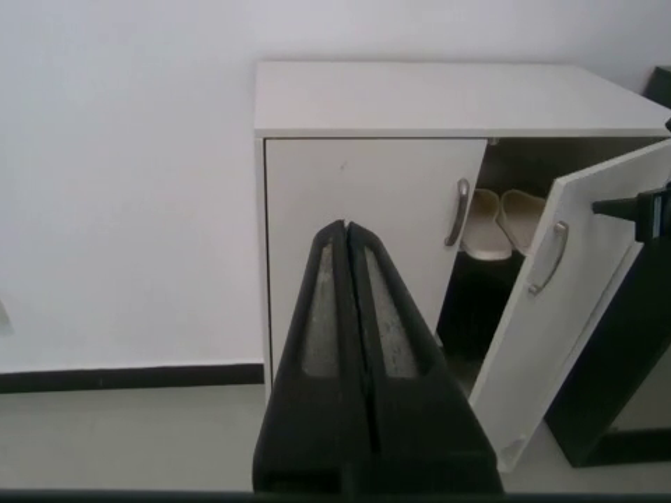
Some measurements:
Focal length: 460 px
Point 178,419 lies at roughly 1063 millimeters from the camera.
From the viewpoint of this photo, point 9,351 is 999 millimeters away.
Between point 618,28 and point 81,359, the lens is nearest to point 618,28.
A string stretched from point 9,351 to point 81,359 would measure 156 millimeters.
